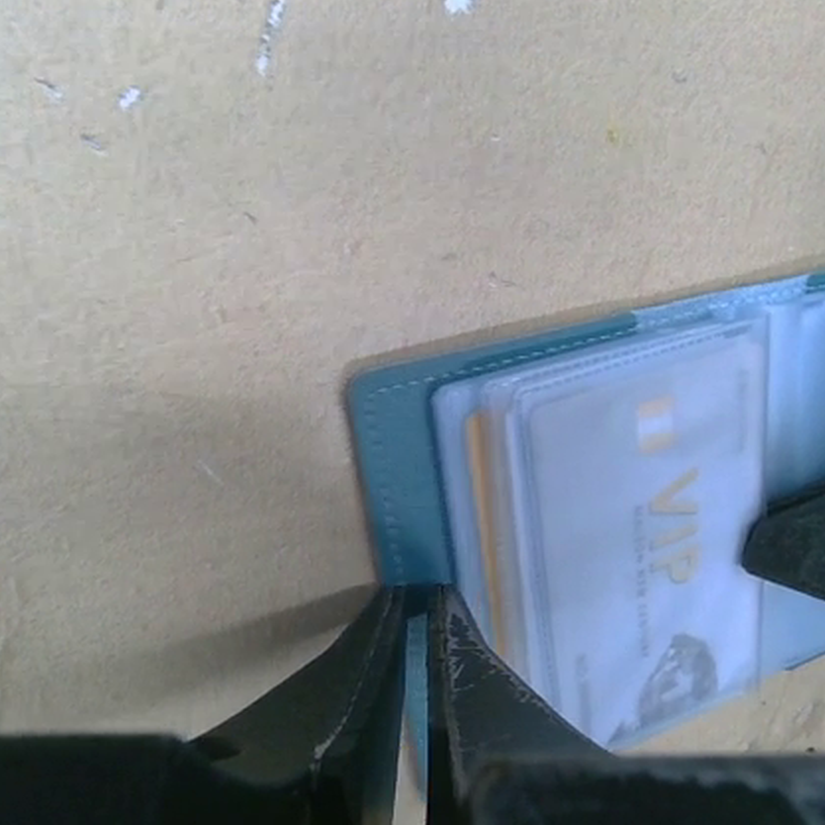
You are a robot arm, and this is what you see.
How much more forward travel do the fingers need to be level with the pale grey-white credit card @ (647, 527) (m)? Approx. 0.021 m
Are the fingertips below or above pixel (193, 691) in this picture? Above
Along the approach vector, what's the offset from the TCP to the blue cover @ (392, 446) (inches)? Approx. 0.7 in
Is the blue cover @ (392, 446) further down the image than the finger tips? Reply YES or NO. NO
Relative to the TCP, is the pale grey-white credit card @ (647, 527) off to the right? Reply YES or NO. YES
